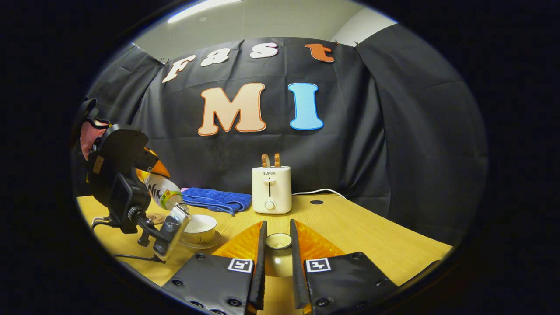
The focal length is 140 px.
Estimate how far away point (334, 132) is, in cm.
69.7
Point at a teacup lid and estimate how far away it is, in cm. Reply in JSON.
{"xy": [278, 241], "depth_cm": 11.2}
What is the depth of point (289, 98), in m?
0.702
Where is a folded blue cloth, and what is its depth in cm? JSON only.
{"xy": [216, 199], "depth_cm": 52.4}
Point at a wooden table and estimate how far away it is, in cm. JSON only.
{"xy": [372, 236], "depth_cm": 23.5}
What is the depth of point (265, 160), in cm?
55.4
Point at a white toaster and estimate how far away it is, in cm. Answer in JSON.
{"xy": [271, 189], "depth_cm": 45.7}
